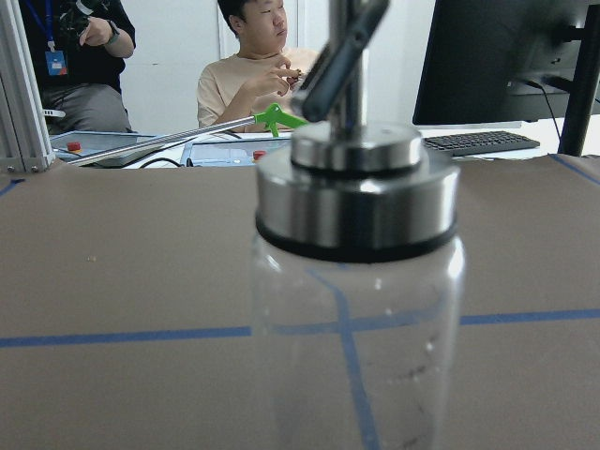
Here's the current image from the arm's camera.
| sensor-to-point 551,412 distance | 10 inches |
| depth to point 40,362 | 11 inches |
| point 517,201 distance from lens | 21 inches |
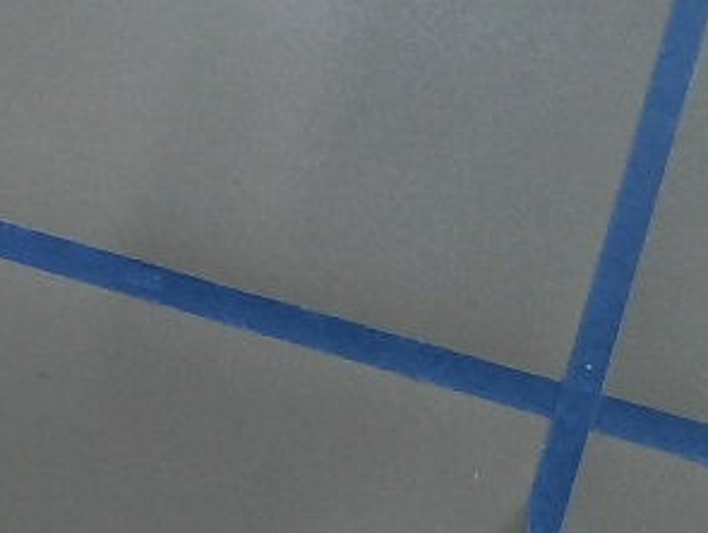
| sensor-to-point 339,159 distance | 12 inches |
| depth to point 310,265 | 12 inches |
| point 298,394 distance from lens | 12 inches |
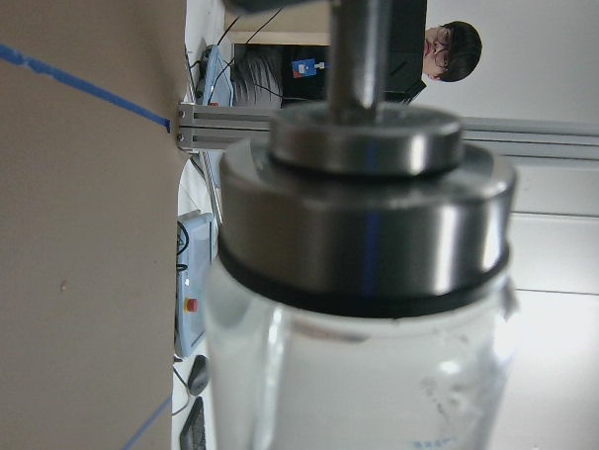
| sensor-to-point 124,389 distance | 21 inches |
| depth to point 538,135 | 24 inches |
| point 231,132 distance from lens | 25 inches |
